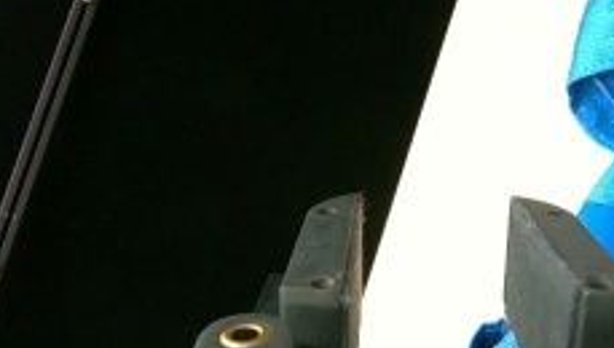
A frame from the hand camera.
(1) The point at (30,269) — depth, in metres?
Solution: 1.128 metres
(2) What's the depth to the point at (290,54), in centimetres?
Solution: 127.7 centimetres
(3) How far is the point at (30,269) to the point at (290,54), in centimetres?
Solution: 65.5 centimetres
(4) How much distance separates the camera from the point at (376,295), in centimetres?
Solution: 61.9 centimetres
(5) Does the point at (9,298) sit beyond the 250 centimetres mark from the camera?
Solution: nope
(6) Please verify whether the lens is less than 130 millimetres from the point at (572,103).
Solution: nope
